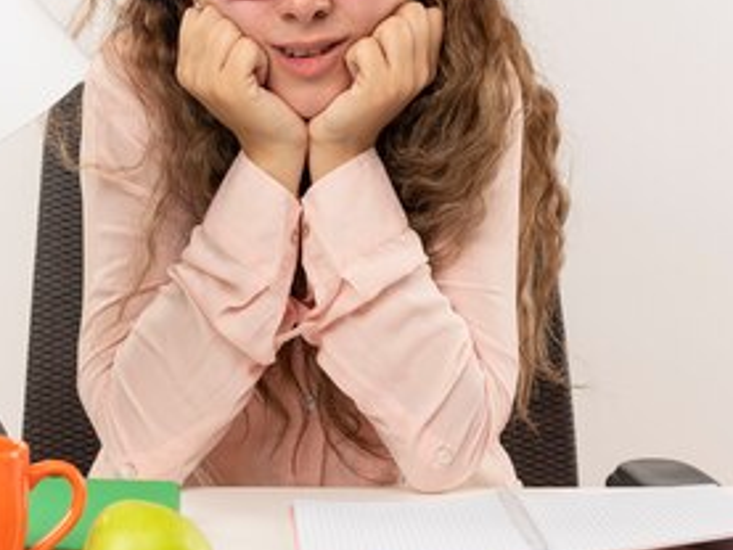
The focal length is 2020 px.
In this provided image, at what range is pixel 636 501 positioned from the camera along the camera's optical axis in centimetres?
148

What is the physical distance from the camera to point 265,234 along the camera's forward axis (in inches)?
71.0

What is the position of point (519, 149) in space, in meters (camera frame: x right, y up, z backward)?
(0.15, 0.13, -2.03)

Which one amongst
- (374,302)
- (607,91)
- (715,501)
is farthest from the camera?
(607,91)

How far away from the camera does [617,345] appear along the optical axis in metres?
2.77

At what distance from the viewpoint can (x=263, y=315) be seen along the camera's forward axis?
1803mm

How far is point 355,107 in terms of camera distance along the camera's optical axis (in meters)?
1.84

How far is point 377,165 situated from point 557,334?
29 cm

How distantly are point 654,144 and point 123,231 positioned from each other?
1.03 meters

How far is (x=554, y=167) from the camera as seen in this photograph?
221 cm

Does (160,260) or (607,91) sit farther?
(607,91)

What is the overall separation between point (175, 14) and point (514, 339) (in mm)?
478

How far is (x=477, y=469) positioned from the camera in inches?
72.1

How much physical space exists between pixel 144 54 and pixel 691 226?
1.02 meters

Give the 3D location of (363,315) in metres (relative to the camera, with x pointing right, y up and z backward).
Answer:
(0.00, -0.04, -1.81)

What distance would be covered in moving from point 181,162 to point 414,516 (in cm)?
59

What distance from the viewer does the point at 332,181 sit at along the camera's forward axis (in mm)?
1834

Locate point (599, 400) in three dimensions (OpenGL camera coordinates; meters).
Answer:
(0.32, -0.17, -2.79)

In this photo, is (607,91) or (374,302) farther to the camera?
(607,91)

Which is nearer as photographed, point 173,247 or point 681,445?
point 173,247

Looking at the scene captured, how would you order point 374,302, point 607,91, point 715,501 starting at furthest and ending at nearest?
point 607,91 > point 374,302 > point 715,501

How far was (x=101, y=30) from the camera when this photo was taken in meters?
2.61

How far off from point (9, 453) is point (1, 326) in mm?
1602
